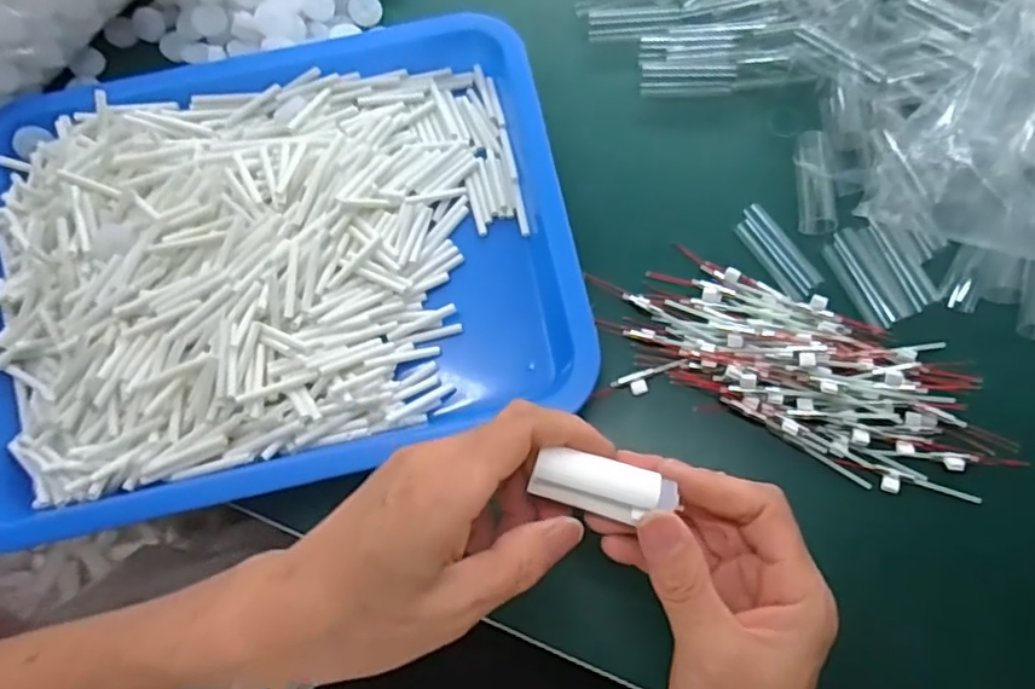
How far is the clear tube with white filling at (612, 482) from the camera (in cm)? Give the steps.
Edges: (534, 465), (677, 509)
True size ≈ 5.9 cm
Size in pixels = √((677 - 534)² + (509 - 465)²) = 150 px
Focal length ≈ 680 px
Distance = focal length × true size / size in pixels = 680 × 5.9 / 150 = 26.7 cm
